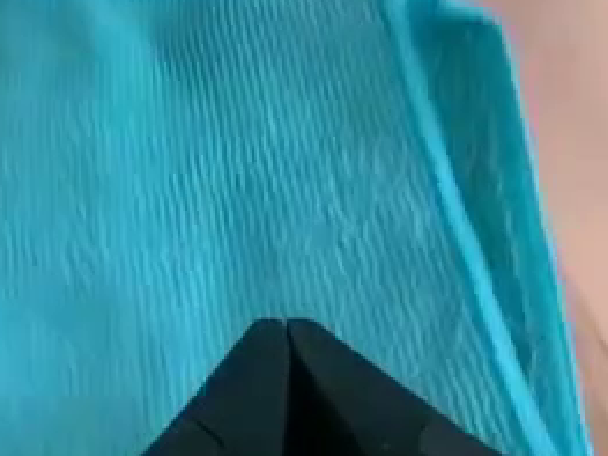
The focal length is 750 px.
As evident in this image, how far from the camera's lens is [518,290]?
5.96 inches

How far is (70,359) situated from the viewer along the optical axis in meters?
0.143

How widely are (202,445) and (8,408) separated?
0.086 metres

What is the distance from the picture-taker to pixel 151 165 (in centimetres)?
16.5

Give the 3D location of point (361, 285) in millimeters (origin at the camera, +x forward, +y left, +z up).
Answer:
(151, -11, -11)

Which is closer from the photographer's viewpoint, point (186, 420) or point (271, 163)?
point (186, 420)

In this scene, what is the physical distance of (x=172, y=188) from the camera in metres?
0.162

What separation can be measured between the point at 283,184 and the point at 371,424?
0.094 m

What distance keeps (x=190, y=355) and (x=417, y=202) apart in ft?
0.185

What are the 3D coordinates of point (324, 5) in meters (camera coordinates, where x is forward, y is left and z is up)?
(0.187, -0.005, 0.055)

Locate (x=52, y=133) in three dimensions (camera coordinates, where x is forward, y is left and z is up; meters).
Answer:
(0.169, 0.059, 0.022)

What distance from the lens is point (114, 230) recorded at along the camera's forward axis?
6.18 inches

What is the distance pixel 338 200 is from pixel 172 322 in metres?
0.043

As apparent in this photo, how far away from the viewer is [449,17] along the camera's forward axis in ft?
0.606

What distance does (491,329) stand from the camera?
0.145 m

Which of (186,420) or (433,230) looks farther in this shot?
(433,230)

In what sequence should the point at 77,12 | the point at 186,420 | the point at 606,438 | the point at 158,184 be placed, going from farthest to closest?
the point at 77,12 → the point at 158,184 → the point at 606,438 → the point at 186,420

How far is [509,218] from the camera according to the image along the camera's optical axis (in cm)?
15.8

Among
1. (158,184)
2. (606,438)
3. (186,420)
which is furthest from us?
(158,184)

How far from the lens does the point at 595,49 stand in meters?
0.183

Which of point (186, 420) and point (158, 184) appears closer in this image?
point (186, 420)

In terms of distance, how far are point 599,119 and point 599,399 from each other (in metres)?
0.064

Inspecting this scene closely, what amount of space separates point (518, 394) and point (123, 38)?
0.121m
